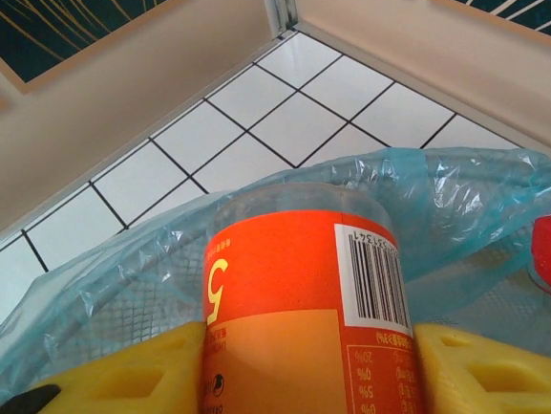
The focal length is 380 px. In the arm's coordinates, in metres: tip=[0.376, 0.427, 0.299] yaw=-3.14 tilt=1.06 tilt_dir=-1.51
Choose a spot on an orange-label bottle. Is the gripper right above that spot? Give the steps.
Orange-label bottle: at (306, 315)
Going straight down, the gripper lands at: (313, 343)
Gap right in the image ≈ 0.001 m
Gap up in the image ≈ 0.000 m
Image right, in the arm's axes = (cos(yaw), sin(yaw)) = (cos(-3.14), sin(-3.14)) = (-1.000, -0.002)
Image up, in the arm's axes = (-sin(yaw), cos(yaw)) = (0.002, -1.000)
Move = gap right × image right + gap up × image up = 0.001 × (-1.000, -0.002) + 0.000 × (0.002, -1.000) = (-0.001, 0.000) m
Goal = tip + move = (0.376, 0.427) + (-0.001, 0.000) = (0.375, 0.427) m
Length of the move = √((-0.001)² + 0.000²) = 0.001 m
Lined up (within 0.02 m)? 0.001 < 0.02, so yes
